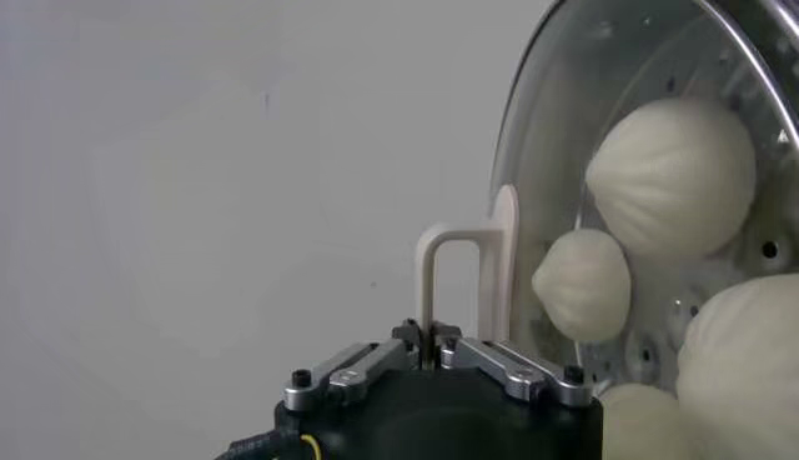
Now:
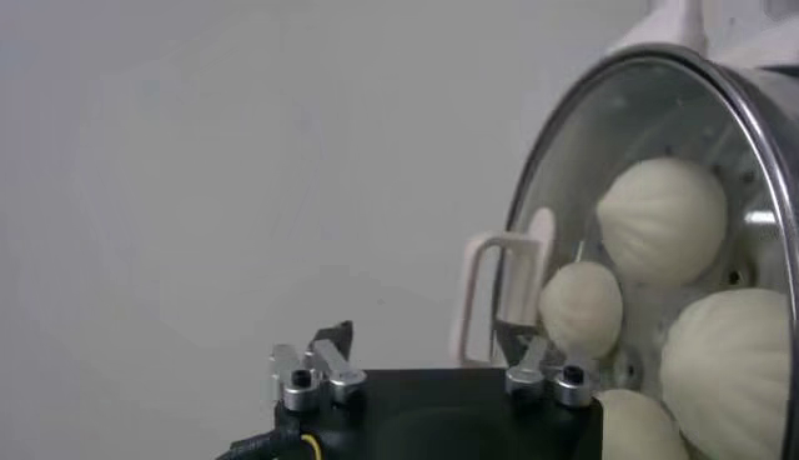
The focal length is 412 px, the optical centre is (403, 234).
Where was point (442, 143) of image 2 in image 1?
[423, 102]
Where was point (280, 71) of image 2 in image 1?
[233, 46]
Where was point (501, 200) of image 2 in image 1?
[495, 159]
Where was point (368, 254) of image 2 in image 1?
[357, 235]
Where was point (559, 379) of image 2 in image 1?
on the gripper
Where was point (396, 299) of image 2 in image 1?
[393, 279]
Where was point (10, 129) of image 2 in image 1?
out of view
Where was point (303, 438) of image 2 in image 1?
on the gripper
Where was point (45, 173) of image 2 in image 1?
out of view
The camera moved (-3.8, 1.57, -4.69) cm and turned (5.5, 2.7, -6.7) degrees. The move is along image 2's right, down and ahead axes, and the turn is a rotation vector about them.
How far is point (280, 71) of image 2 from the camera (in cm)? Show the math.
In image 1: (233, 46)
Lens distortion: small
With the camera's turn undone = (233, 46) rotated by (-5.5, -2.7, 6.7) degrees = (238, 70)
Shift in x = 238 − 280 = -42 px
Pixels from centre = 238 − 403 = -165 px
Depth = (focal length × move right − pixels from centre × move ahead) / shift = (412 × (-3.8) − (-165) × (-4.69)) / (-42) = (-1565.6 − 773.85) / (-42) = -2339.45 / (-42) = 55.7 cm
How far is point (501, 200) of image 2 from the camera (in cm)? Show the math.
In image 1: (495, 159)
Lens distortion: small
With the camera's turn undone = (495, 159) rotated by (-5.5, -2.7, 6.7) degrees = (480, 210)
Shift in x = 480 − 501 = -21 px
Pixels from centre = 480 − 403 = 77 px
Depth = (focal length × move right − pixels from centre × move ahead) / shift = (412 × (-3.8) − 77 × (-4.69)) / (-21) = (-1565.6 − (-361.13)) / (-21) = -1204.47 / (-21) = 57.4 cm
